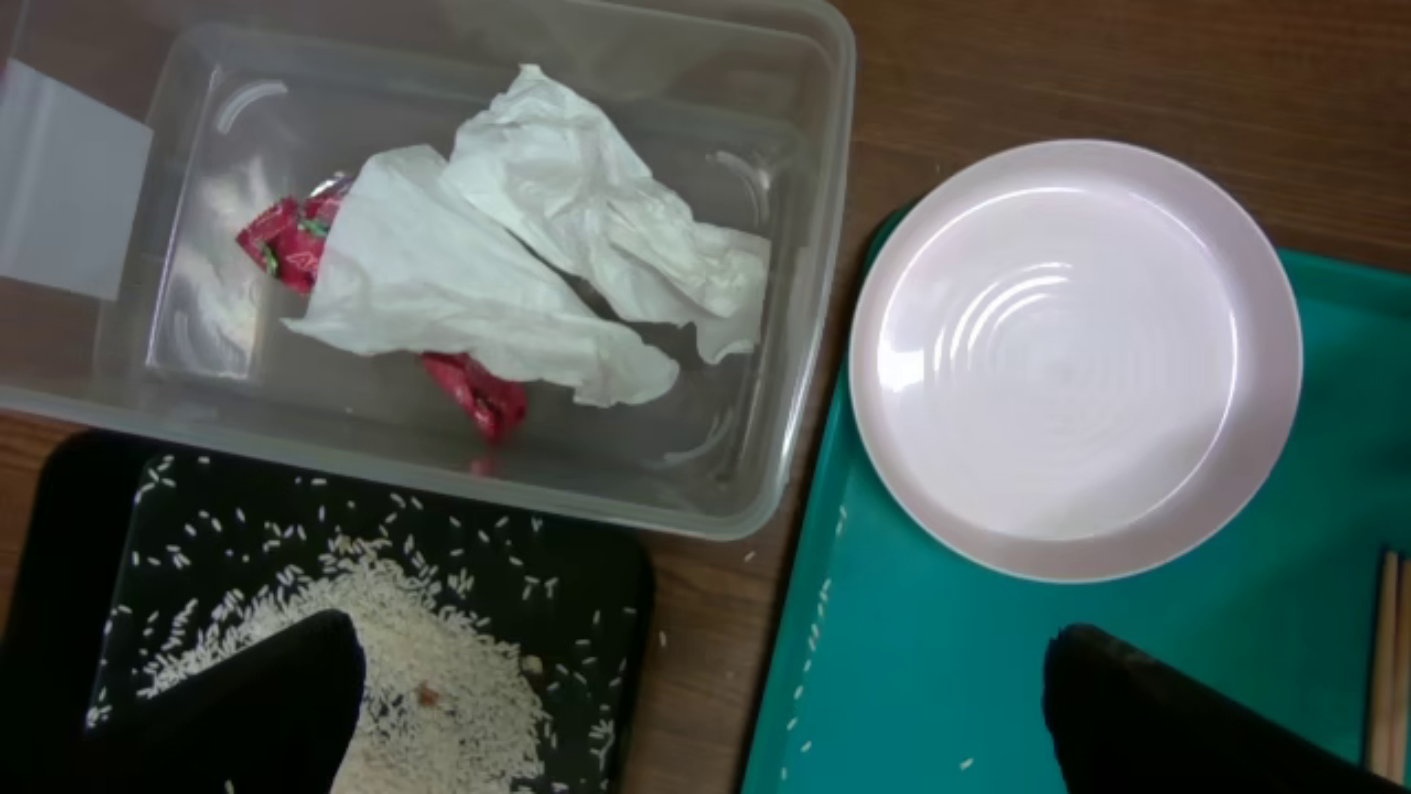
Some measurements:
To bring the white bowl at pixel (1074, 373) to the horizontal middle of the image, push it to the left.
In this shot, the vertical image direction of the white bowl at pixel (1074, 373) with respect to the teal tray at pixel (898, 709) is up.
